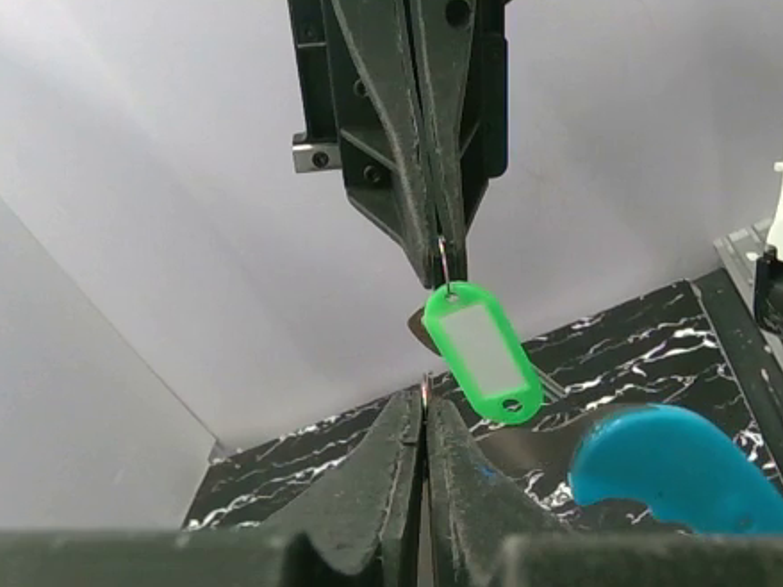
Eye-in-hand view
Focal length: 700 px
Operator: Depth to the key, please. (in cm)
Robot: It's about 19.3 centimetres away.
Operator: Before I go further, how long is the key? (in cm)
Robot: I'd guess 4.5 centimetres.
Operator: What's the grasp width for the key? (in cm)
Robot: Around 2.2 centimetres, I'd say.
